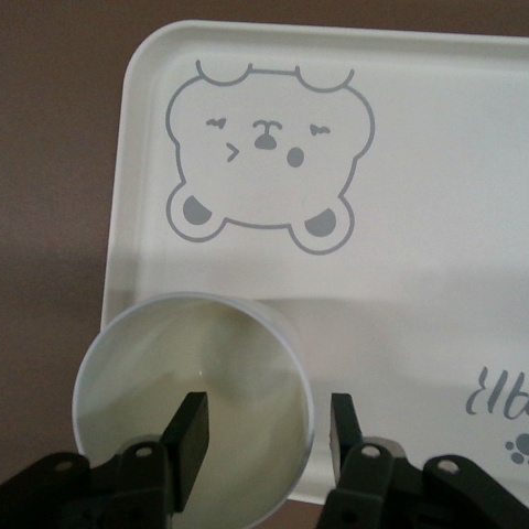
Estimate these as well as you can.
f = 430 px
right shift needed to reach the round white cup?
no
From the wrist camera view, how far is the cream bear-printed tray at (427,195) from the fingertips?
about 5.0 in
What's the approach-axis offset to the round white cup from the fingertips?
about 1.1 in
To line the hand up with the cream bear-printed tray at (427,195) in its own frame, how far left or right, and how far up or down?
right 2.9 in; up 3.7 in
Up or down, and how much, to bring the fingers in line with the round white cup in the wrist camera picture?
up 1.0 in
